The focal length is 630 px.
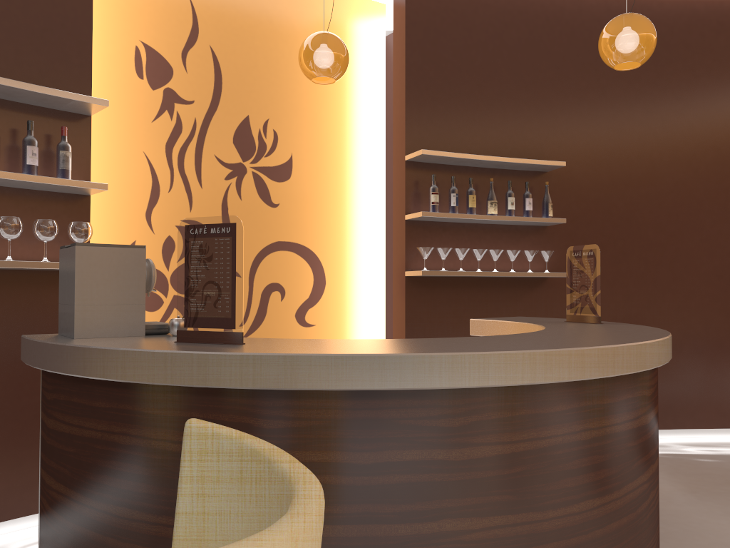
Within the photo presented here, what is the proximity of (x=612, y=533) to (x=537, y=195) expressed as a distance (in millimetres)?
3462

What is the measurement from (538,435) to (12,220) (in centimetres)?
264

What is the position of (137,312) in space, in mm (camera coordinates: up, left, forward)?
(-142, 849, 2356)

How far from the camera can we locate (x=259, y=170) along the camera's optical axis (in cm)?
492

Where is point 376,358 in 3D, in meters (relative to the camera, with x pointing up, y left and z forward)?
(-0.23, -0.03, 1.73)

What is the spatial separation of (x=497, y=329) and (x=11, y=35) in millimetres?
3032

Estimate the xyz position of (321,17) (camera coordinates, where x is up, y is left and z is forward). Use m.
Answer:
(2.13, 0.36, 5.24)

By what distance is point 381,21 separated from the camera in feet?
18.3

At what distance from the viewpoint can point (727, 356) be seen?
5.38 meters

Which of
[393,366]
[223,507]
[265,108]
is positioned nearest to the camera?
[223,507]

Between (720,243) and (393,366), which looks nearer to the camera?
(393,366)

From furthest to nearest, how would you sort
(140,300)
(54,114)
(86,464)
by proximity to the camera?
1. (54,114)
2. (140,300)
3. (86,464)

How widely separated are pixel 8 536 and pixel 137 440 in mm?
1965

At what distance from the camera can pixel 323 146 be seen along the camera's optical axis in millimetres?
5232

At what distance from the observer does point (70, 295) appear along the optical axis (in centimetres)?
228

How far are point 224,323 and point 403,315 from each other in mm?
2792

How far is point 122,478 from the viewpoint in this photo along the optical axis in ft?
6.36

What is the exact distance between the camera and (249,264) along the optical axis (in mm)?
4861

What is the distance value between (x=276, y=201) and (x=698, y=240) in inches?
141

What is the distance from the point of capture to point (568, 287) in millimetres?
3481

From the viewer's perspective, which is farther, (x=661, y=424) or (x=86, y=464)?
(x=661, y=424)

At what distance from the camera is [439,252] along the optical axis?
4.68 metres

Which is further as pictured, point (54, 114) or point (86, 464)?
point (54, 114)
